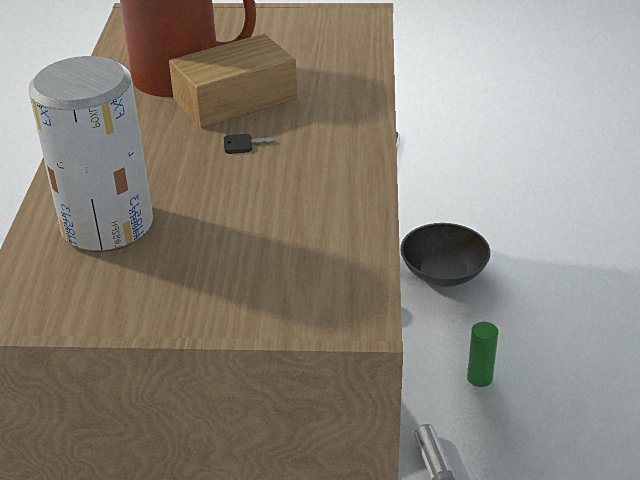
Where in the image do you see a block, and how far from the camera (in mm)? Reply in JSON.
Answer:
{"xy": [233, 80], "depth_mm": 818}

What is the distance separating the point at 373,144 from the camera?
0.804 meters

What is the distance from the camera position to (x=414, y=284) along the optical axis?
1.140 m

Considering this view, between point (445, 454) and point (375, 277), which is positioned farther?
point (445, 454)

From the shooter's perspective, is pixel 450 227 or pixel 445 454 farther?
pixel 450 227

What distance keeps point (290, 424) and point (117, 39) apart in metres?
0.462

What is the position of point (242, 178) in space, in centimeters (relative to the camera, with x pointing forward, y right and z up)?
(77.1, -5.9, 4.7)

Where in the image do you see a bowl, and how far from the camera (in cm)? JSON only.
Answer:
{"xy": [445, 253], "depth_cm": 117.4}

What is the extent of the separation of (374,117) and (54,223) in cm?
27.6

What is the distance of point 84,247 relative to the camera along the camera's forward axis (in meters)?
0.698

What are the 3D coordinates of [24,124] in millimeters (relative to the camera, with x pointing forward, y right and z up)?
(1429, -420, 164)

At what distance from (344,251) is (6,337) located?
0.230 meters

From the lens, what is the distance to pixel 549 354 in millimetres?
1048

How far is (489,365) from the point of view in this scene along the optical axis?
996mm

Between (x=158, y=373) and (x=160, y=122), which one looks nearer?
(x=158, y=373)

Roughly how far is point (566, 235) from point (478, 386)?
0.280m

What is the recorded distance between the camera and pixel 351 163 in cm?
78.3

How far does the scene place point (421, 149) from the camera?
135.7 cm

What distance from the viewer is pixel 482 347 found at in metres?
0.979
